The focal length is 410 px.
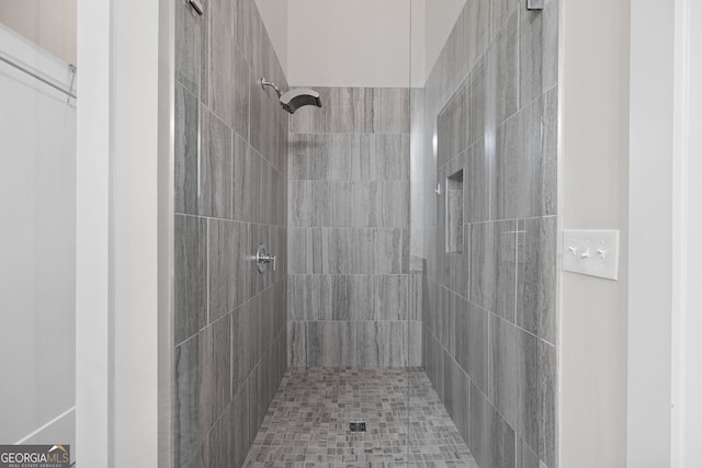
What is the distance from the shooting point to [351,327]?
2029mm

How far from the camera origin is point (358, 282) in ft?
6.77

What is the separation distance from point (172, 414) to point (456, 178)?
1088mm

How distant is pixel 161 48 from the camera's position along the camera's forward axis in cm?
100

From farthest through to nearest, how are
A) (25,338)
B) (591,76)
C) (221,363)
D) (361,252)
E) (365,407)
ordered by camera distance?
(361,252) > (365,407) > (221,363) > (591,76) > (25,338)

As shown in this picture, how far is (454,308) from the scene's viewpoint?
1417 mm

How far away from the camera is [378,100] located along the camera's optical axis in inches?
79.6

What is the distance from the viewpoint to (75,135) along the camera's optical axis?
0.85 m

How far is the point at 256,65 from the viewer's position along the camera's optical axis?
1709mm

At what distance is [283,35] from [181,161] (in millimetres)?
1336

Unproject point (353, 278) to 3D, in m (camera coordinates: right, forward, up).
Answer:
(0.01, 2.06, -0.23)

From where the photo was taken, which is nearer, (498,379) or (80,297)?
(80,297)

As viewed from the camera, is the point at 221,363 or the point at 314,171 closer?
the point at 221,363

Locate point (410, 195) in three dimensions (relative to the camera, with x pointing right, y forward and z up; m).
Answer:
(0.23, 1.58, 0.15)

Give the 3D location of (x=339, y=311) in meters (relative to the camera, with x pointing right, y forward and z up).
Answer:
(-0.06, 2.03, -0.39)

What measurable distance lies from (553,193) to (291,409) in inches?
54.6

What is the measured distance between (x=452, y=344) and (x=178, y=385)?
88 centimetres

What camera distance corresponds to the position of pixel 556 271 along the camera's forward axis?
3.34 ft

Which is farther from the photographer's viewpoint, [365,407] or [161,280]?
[365,407]

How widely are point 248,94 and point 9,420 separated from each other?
4.15ft

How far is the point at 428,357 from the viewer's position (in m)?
1.49

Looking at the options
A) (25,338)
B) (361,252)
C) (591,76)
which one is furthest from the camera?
(361,252)

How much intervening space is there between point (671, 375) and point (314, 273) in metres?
1.53
